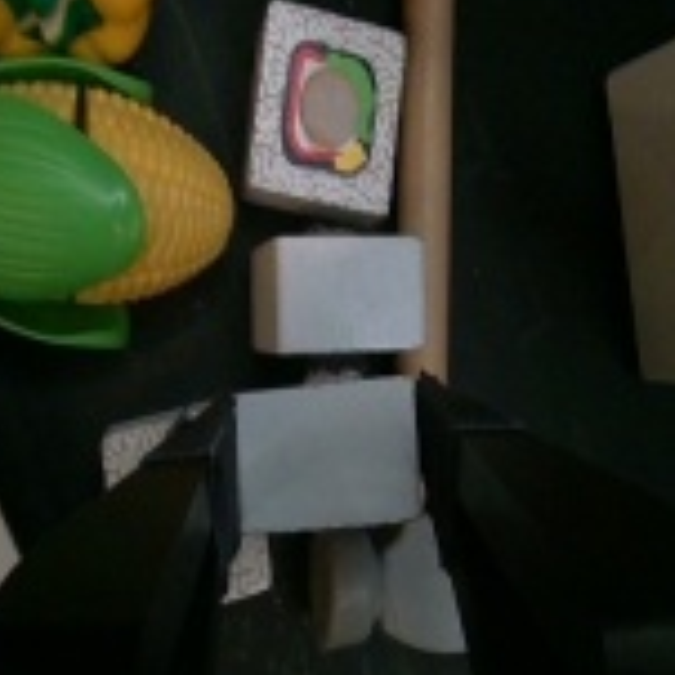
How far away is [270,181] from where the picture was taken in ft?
0.580

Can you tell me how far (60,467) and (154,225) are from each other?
0.188 feet

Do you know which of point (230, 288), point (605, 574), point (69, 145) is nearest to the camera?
point (605, 574)

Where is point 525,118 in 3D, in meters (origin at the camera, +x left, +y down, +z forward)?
(-0.058, -0.051, 0.221)

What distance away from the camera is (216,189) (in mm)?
172

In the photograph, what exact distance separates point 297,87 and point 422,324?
0.181 ft

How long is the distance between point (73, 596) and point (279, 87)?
123 mm

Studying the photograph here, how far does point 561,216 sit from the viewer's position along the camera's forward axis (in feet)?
0.733

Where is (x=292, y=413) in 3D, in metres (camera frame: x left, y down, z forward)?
(0.009, 0.011, 0.134)

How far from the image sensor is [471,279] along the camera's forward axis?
21.4 centimetres

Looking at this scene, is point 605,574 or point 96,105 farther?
point 96,105

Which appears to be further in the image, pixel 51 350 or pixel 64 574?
pixel 51 350

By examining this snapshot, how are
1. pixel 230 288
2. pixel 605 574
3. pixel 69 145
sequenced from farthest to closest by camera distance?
1. pixel 230 288
2. pixel 69 145
3. pixel 605 574

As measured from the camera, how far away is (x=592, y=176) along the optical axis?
0.227 m

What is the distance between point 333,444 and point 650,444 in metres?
0.139

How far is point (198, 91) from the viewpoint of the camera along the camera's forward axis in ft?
0.631

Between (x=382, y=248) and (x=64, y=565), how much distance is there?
106 mm

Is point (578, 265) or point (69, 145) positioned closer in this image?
point (69, 145)

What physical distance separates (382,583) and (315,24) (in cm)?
11.0

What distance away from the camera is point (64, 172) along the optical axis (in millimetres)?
146

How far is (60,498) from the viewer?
17.8 centimetres

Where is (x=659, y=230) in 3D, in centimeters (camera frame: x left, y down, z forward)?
(-9.2, -2.3, 20.6)

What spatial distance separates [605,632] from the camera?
74 mm
